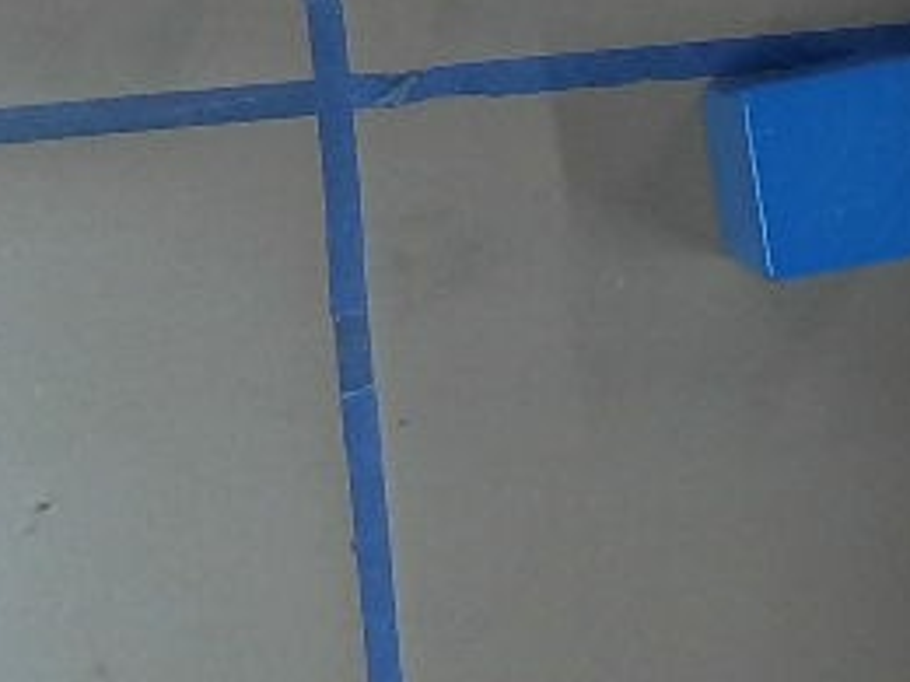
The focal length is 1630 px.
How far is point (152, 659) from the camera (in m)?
0.480
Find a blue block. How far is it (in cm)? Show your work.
Location: (834, 176)
Edges: (820, 72), (845, 266)
Size in pixels = sqrt((845 - 820)**2 + (266 - 72)**2) = 196 px
True size ~ 4.9 cm
Depth = focal length * true size / size in pixels = 1630 * 4.9 / 196 = 40.8 cm
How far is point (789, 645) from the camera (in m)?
0.480
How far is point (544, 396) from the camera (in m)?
0.466
